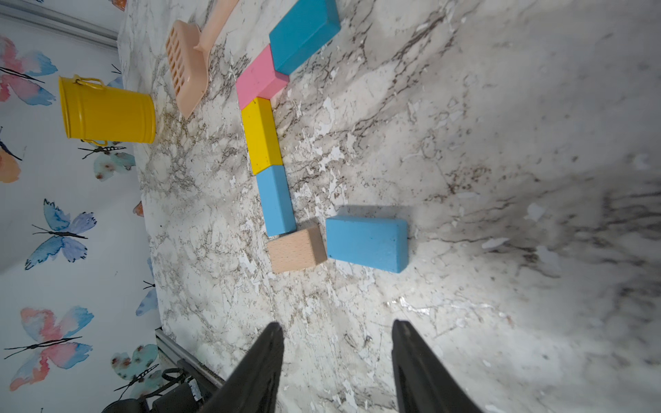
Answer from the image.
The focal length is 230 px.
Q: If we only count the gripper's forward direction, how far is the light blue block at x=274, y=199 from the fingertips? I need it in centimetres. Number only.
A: 12.6
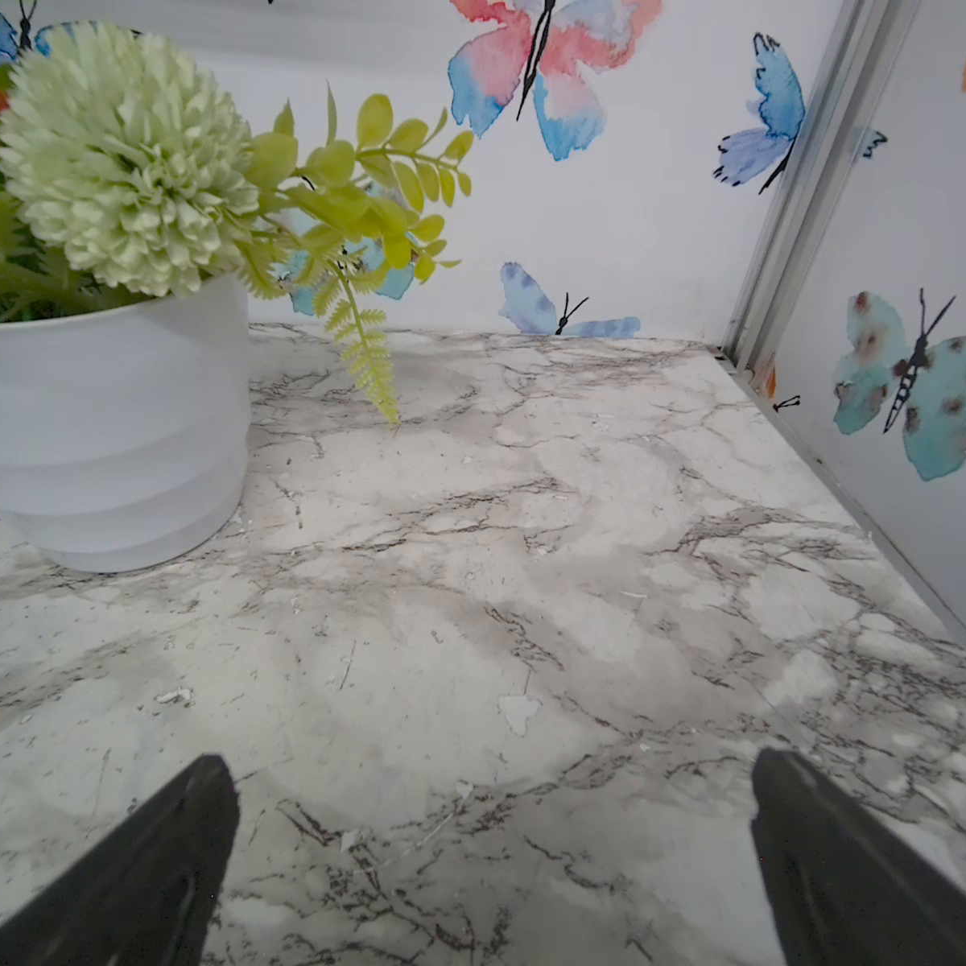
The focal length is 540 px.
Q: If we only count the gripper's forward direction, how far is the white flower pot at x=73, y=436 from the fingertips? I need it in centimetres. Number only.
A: 10.2
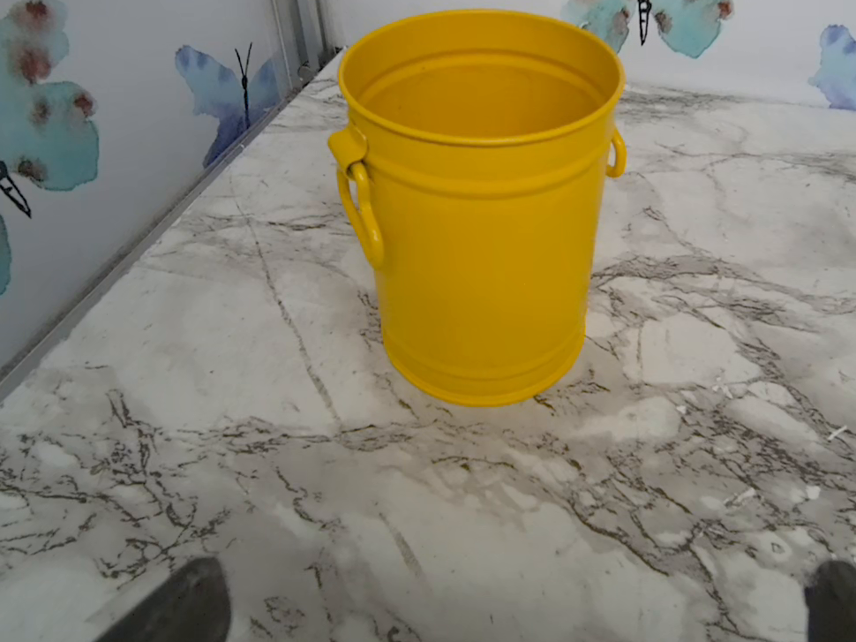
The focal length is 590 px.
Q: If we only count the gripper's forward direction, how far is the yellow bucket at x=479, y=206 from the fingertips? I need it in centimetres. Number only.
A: 10.5
